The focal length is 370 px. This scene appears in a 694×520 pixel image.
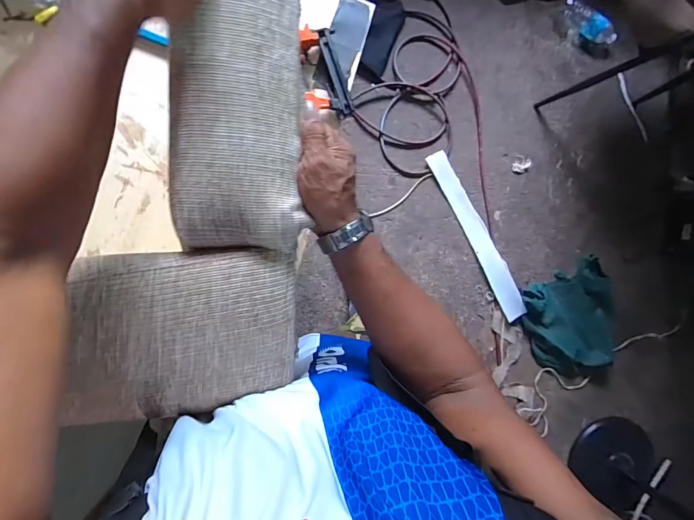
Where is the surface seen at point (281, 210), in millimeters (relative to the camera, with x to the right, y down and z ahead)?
(-63, -48, 352)

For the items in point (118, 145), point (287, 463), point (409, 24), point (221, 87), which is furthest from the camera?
point (409, 24)

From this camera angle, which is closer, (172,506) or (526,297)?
(172,506)

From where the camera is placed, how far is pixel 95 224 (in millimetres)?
756

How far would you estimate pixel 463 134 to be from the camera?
137.2cm

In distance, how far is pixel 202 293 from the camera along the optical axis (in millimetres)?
355

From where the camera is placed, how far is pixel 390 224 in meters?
1.36

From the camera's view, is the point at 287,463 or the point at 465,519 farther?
the point at 287,463

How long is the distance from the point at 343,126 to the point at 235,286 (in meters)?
1.09

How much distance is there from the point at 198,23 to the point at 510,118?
1.35m

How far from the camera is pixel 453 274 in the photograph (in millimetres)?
1384

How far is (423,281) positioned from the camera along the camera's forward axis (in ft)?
4.55

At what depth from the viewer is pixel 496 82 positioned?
1.37 m

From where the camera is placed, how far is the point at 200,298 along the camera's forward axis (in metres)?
0.35

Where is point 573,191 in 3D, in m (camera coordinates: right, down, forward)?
(0.893, -0.272, 1.468)

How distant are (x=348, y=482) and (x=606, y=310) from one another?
1512 mm

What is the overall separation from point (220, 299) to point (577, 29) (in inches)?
68.25

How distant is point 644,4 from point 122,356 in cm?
145.3

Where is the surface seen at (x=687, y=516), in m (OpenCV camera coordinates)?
(1.123, 0.846, 1.250)

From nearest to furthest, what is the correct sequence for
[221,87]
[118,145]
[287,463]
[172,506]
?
[172,506] < [287,463] < [221,87] < [118,145]

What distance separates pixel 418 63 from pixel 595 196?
87.9 centimetres

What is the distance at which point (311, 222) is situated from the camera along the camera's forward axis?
14.63 inches

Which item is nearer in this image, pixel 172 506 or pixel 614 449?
pixel 172 506
